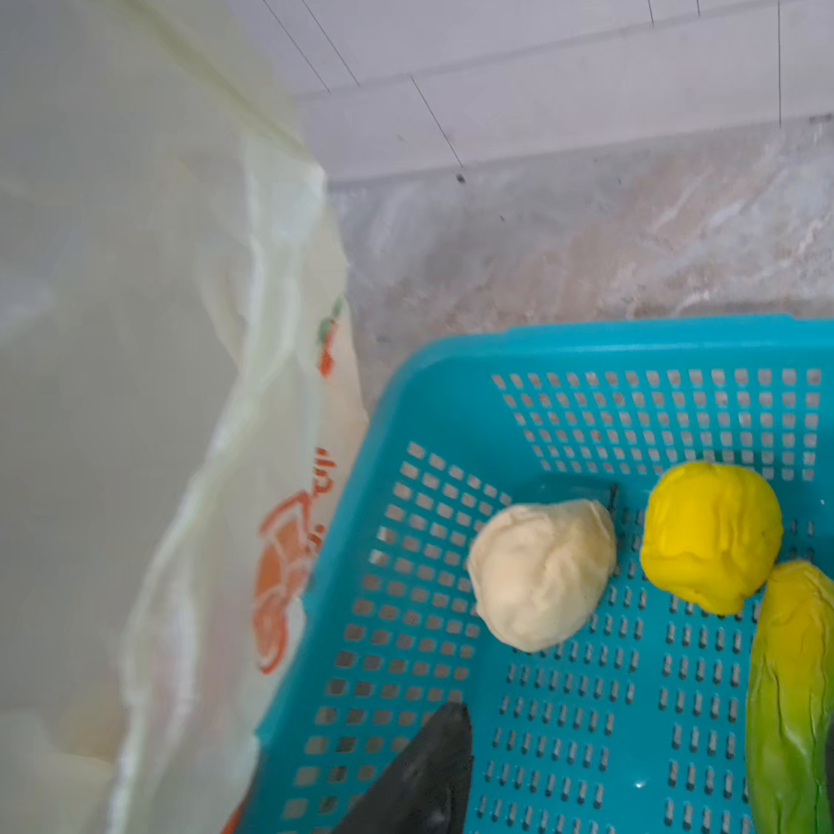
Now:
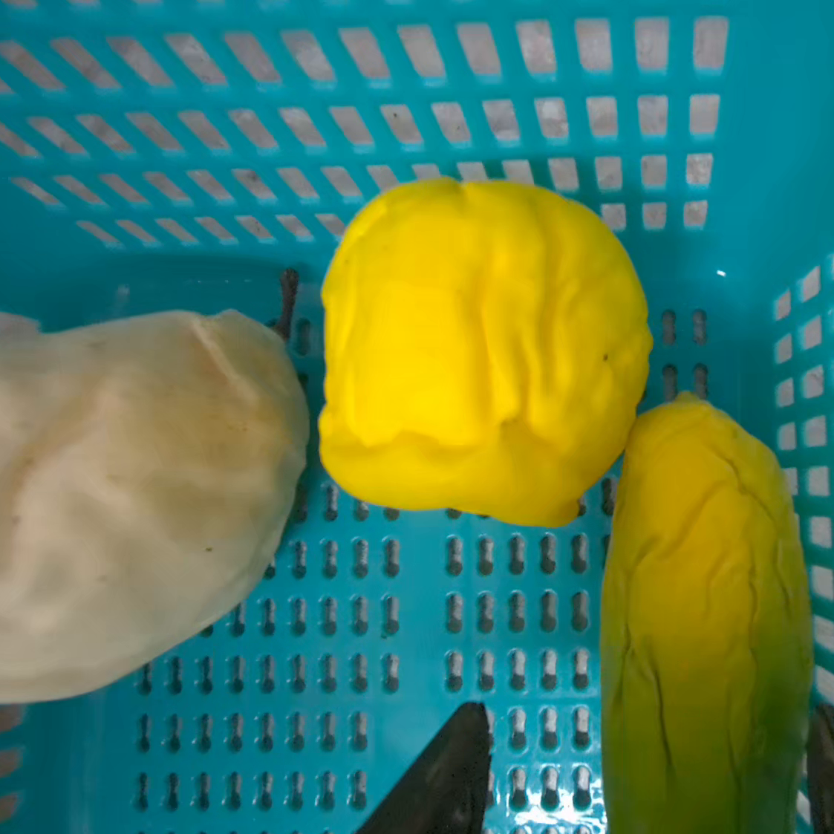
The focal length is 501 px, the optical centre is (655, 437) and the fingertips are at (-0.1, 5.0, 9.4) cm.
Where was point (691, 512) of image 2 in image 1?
[796, 607]
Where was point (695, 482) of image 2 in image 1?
[799, 593]
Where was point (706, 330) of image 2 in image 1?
[814, 530]
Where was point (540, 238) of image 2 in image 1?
[741, 486]
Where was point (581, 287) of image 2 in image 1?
[755, 505]
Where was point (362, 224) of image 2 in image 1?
[674, 475]
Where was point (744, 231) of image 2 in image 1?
[833, 483]
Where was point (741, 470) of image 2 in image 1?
[821, 591]
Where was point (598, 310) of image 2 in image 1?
[761, 514]
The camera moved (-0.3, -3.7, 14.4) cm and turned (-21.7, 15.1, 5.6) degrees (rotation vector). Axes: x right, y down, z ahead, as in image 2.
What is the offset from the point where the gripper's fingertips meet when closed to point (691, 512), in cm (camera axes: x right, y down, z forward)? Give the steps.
Same point in image 1: (796, 607)
Lens distortion: small, but non-square pixels can throw off triangulation
Estimated depth ≈ 10.0 cm
Right of the camera = (x - centre x) · depth / focal length = (691 - 655) · 10.0 / 501 = 0.7 cm
Down from the camera = (y - centre y) · depth / focal length = (512 - 437) · 10.0 / 501 = 1.5 cm
From the fingertips = (right, down, depth) - fingertips = (0.7, 1.5, 10.0) - (-0.1, 5.0, 9.4) = (0.8, -3.5, 0.6) cm
Would the fingertips close on that exact spot? no
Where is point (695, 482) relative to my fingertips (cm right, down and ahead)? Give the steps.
Same point in image 1: (799, 593)
Lens distortion: small, but non-square pixels can throw off triangulation
Estimated depth ≈ 10.2 cm
Right of the camera = (x - centre x) · depth / focal length = (695 - 655) · 10.2 / 501 = 0.8 cm
Down from the camera = (y - centre y) · depth / focal length = (482 - 437) · 10.2 / 501 = 0.9 cm
From the fingertips = (right, down, depth) - fingertips = (0.8, 0.9, 10.2) - (-0.1, 5.0, 9.4) = (0.9, -4.1, 0.8) cm
Would the fingertips close on that exact spot? no
